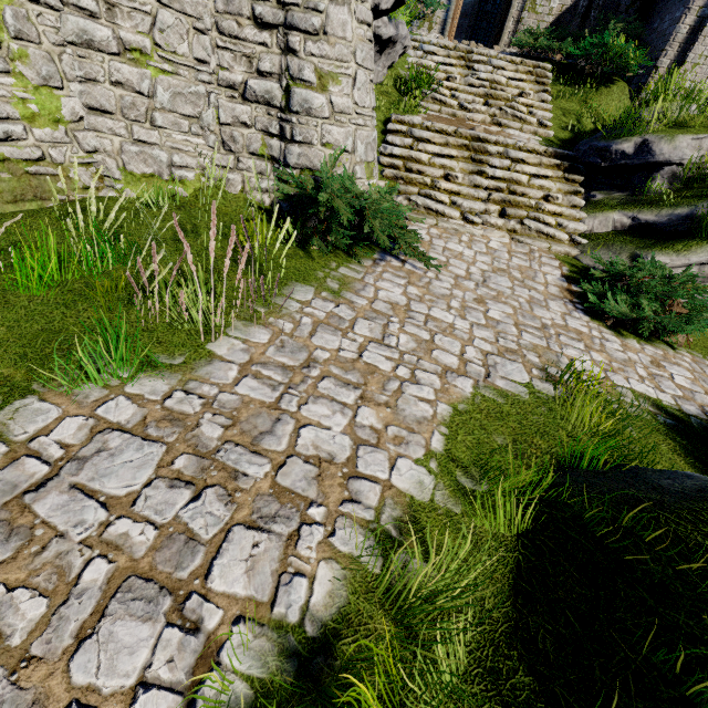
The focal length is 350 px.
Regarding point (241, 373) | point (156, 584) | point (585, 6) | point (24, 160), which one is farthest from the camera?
point (585, 6)

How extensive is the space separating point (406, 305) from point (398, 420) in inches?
85.0

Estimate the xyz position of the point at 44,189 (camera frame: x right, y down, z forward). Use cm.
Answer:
(-462, -245, 529)

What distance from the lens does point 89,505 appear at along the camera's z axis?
2.02 m

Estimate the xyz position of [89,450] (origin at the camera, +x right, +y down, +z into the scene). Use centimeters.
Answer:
(-171, 62, 228)

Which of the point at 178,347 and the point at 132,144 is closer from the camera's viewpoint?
the point at 178,347

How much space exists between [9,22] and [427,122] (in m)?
7.56

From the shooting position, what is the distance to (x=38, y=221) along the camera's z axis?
4.72m

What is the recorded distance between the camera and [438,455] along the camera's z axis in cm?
296

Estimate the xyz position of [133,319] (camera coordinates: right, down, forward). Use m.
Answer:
(-2.12, -0.33, 3.39)

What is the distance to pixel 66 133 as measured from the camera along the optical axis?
208 inches

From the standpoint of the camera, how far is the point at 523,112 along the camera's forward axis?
10.1 m

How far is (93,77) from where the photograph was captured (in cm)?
521

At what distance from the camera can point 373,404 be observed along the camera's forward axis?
320 cm

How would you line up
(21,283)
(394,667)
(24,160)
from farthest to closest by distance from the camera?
1. (24,160)
2. (21,283)
3. (394,667)

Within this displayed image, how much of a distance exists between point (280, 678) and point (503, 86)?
13.4 m

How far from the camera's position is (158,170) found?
5906 millimetres

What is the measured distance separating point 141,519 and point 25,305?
2651mm

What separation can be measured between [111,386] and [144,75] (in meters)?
5.35

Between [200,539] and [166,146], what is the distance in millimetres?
6318

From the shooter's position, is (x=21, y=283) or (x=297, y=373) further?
(x=21, y=283)

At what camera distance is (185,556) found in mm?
1893

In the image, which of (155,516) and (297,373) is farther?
(297,373)
